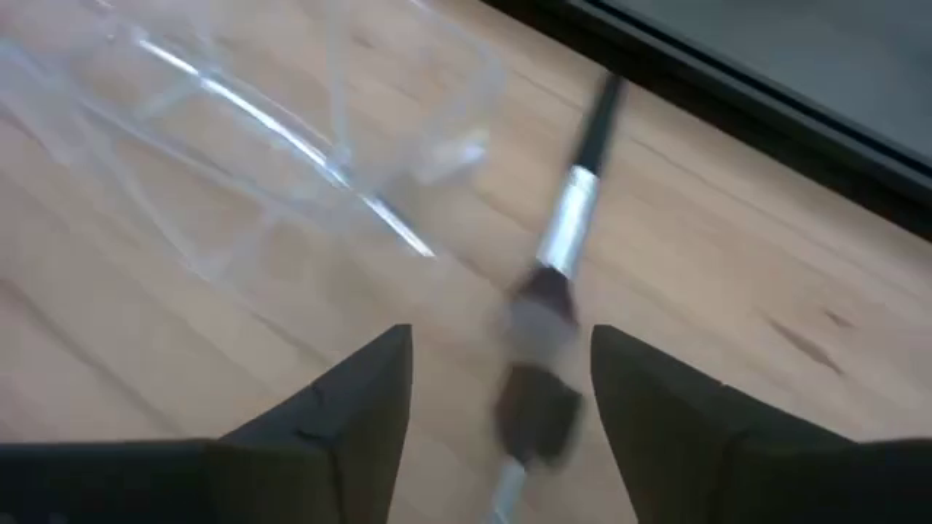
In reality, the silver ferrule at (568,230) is 1.5 cm wide.
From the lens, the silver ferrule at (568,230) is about 17.8 cm away.
